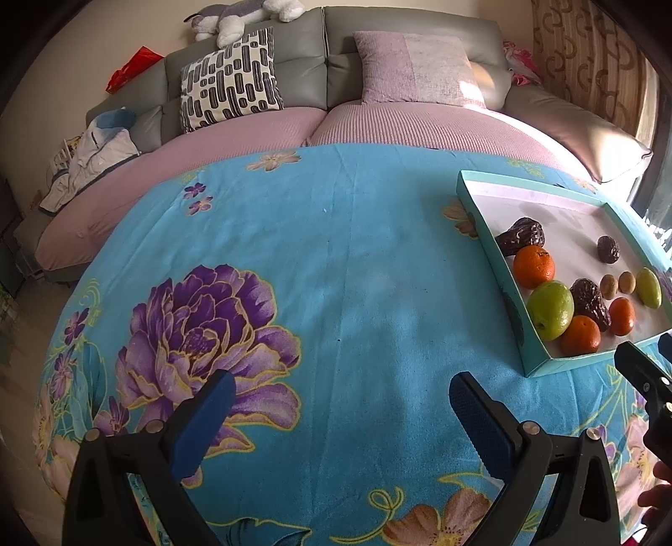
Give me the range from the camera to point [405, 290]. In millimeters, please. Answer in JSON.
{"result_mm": 193}
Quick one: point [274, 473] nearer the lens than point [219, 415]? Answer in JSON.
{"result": false}
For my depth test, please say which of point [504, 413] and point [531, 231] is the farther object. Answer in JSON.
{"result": "point [531, 231]"}
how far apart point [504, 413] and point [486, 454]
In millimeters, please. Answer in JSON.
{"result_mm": 16}
